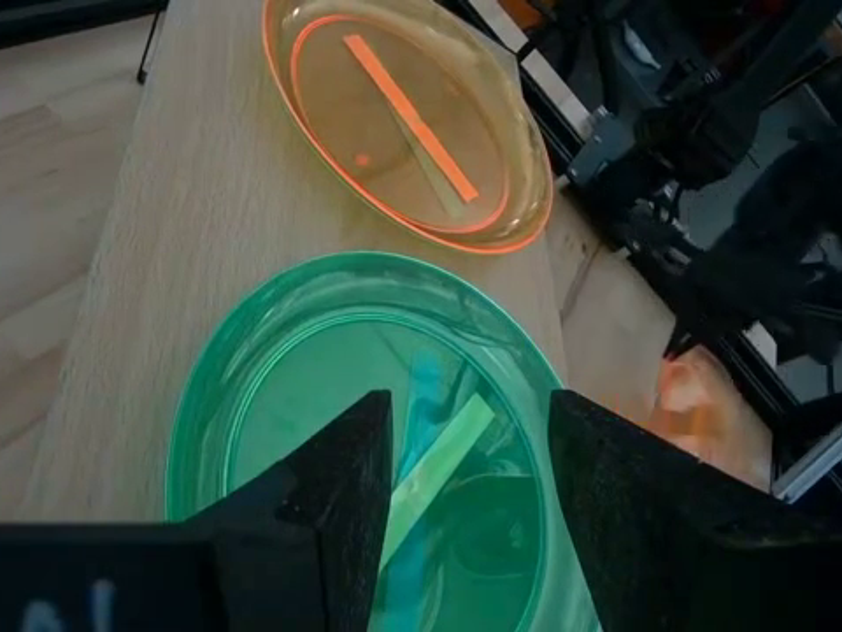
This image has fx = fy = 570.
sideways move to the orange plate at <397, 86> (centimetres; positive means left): 2.5
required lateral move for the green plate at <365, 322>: left
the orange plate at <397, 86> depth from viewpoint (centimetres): 27.1
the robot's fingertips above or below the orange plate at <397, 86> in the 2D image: below
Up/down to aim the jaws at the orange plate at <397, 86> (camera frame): up
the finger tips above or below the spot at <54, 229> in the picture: below
